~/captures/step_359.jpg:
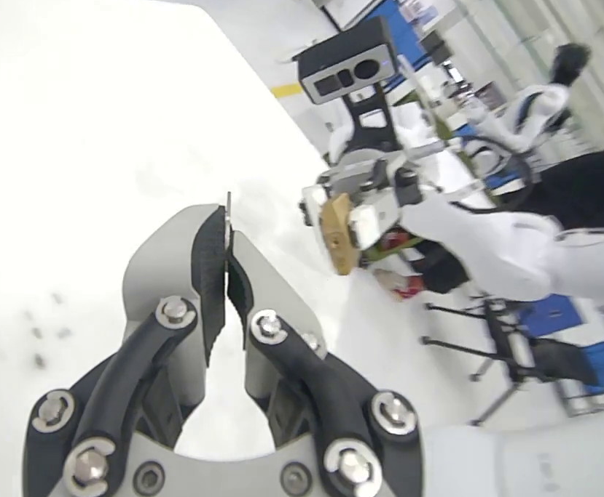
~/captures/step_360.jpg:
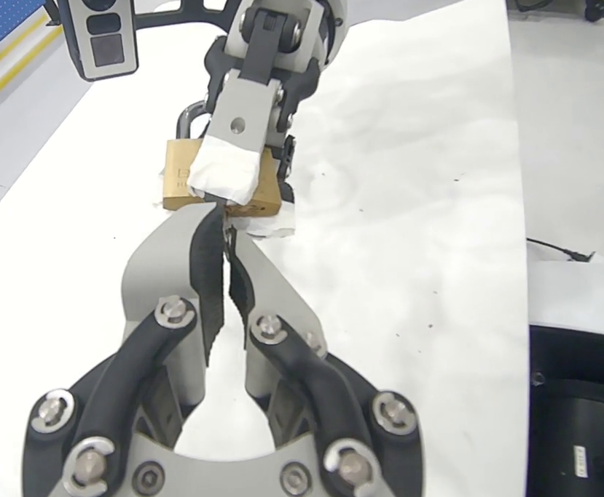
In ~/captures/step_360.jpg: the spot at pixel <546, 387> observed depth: 61.5 cm
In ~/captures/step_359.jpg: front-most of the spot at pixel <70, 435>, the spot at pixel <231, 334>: the spot at pixel <70, 435>
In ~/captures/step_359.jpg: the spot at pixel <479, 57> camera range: 503.4 cm
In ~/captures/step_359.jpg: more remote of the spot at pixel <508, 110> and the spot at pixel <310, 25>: the spot at pixel <310, 25>
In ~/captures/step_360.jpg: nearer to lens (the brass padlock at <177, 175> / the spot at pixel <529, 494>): the brass padlock at <177, 175>
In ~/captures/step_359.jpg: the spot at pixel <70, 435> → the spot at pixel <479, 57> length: 614.6 cm
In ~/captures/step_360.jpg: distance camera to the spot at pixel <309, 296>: 31.5 cm
